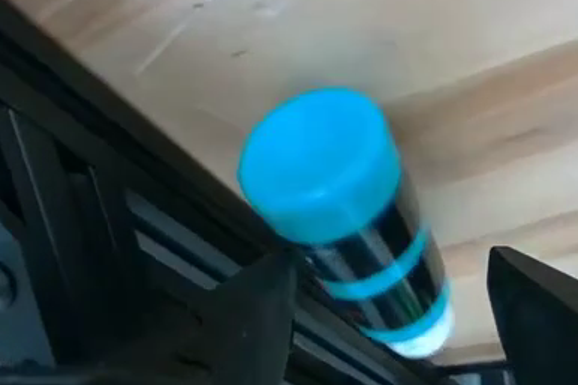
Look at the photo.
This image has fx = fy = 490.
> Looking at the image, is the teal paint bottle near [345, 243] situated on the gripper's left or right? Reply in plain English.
Hmm, left.
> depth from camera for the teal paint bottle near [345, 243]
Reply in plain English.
Somewhere near 94 millimeters.
